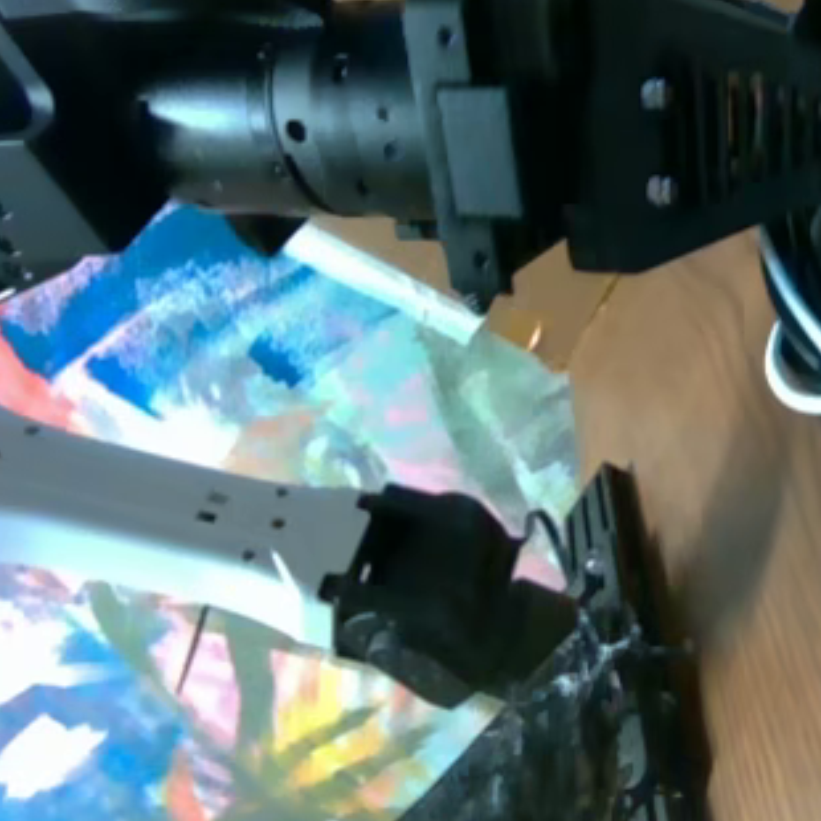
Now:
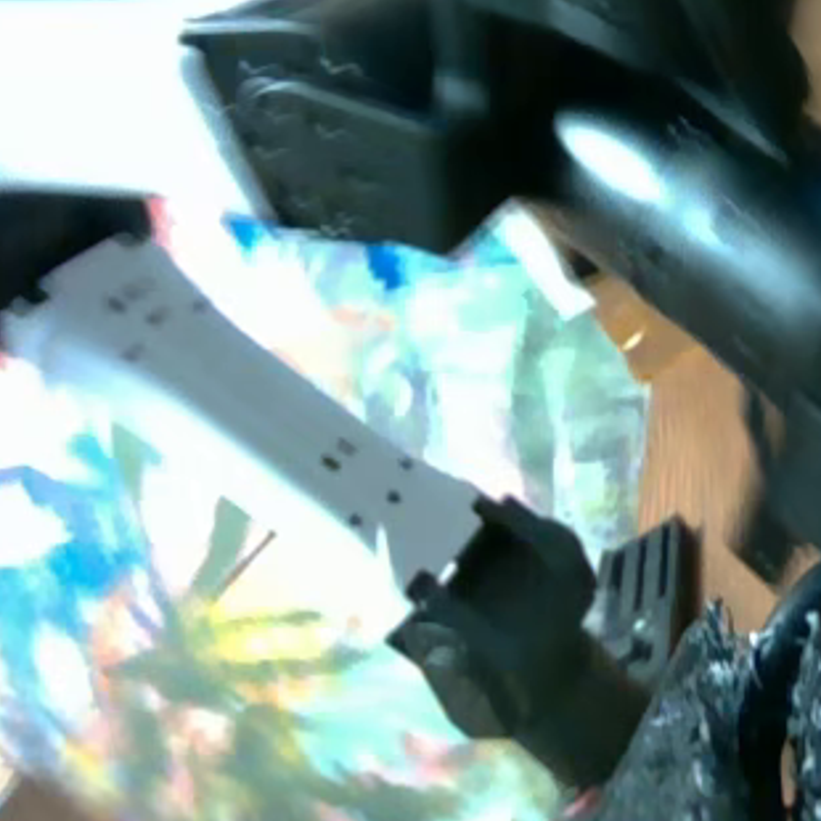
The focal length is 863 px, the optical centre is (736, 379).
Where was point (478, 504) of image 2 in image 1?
[362, 501]
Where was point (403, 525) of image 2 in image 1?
[295, 543]
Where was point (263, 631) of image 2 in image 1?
[326, 746]
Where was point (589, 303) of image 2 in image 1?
[479, 320]
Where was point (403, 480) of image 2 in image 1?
[283, 506]
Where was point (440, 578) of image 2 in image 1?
[360, 579]
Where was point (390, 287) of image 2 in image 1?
[293, 383]
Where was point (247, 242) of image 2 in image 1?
[142, 401]
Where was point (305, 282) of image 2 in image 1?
[215, 413]
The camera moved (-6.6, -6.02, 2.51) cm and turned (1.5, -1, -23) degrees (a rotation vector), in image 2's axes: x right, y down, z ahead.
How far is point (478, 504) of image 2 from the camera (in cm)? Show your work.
In image 1: (362, 501)
Lens distortion: small
Without the rotation = (362, 501) rotated by (-1.5, 1, 23) degrees = (357, 370)
Disparity in y = 370 − 504 = -134 px
Pixels from centre = 370 − 379 = -9 px
Depth = (focal length × move down − pixels from centre × move ahead) ÷ disparity = (863 × (-6.02) − (-9) × 2.51) ÷ (-134) = (-5195.26 − (-22.59)) ÷ (-134) = -5172.67 ÷ (-134) = 38.6 cm
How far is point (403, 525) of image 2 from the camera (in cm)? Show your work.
In image 1: (295, 543)
Lens distortion: small
Without the rotation = (295, 543) rotated by (-1.5, 1, 23) degrees = (279, 383)
Disparity in y = 383 − 525 = -142 px
Pixels from centre = 383 − 379 = 4 px
Depth = (focal length × move down − pixels from centre × move ahead) ÷ disparity = (863 × (-6.02) − 4 × 2.51) ÷ (-142) = (-5195.26 − 10.04) ÷ (-142) = -5205.3 ÷ (-142) = 36.7 cm
